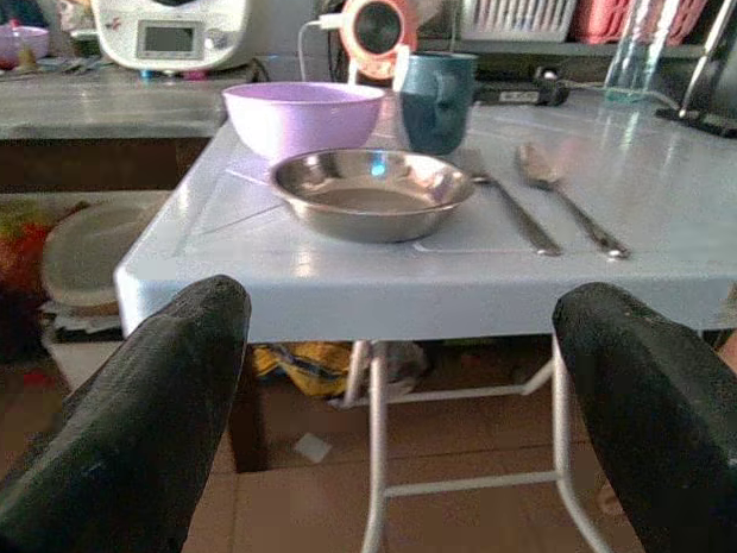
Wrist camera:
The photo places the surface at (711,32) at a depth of 92.4 cm.
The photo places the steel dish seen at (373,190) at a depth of 37.0 cm.
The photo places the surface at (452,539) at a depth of 85.5 cm.
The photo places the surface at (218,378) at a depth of 8.3 cm.
